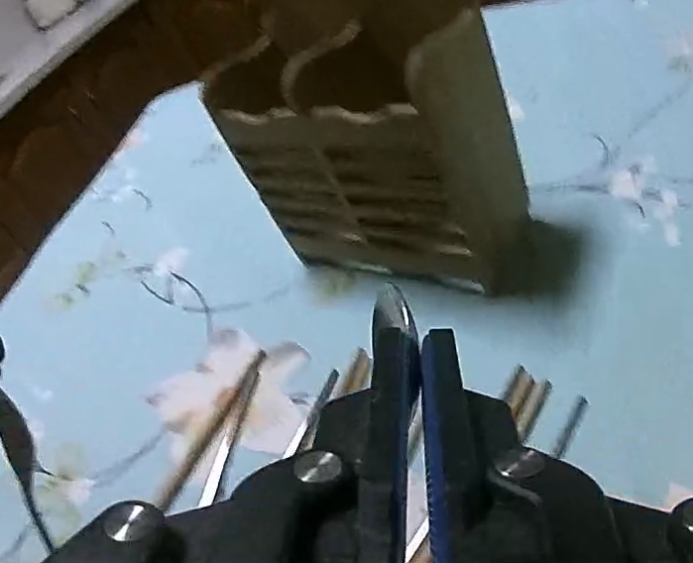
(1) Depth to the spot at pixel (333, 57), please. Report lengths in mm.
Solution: Approx. 289 millimeters
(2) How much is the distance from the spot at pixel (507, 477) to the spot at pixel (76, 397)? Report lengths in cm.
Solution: Approx. 38.0 centimeters
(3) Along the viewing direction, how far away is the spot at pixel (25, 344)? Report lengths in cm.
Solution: Approx. 46.9 centimeters
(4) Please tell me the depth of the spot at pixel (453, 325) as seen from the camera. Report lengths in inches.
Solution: Approx. 12.3 inches
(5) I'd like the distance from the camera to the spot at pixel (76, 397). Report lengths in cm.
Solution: Approx. 39.2 centimeters
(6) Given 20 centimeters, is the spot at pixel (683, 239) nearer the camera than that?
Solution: No
